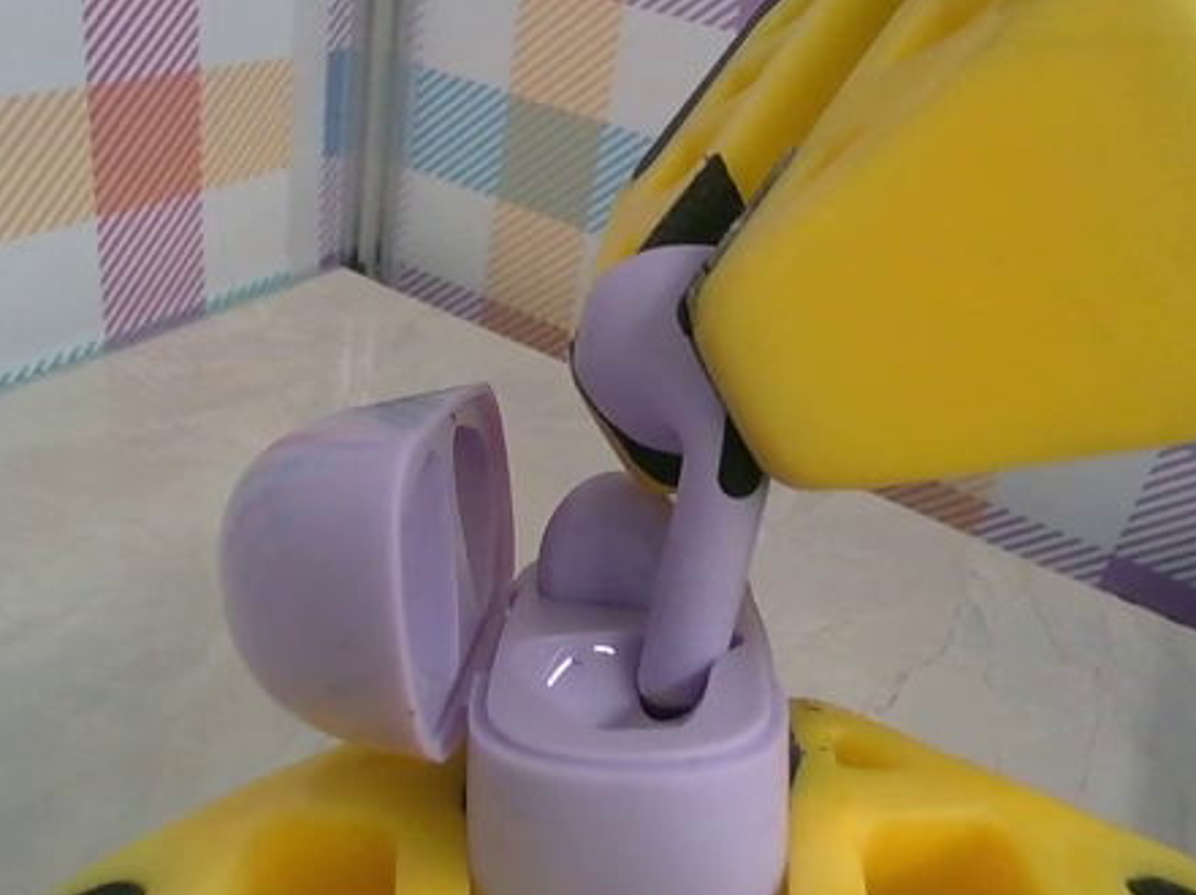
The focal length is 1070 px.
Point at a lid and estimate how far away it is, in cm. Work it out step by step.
Location: (364, 551)
Edge pixels: (368, 408), (368, 747)
Size in the image = 747 − 408 = 339 px
True size ≈ 2.3 cm
Depth = focal length × true size ÷ size in the image = 1070 × 2.3 ÷ 339 = 7.3 cm
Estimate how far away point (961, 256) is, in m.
0.063
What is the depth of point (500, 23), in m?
0.823
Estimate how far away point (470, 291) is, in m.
0.925
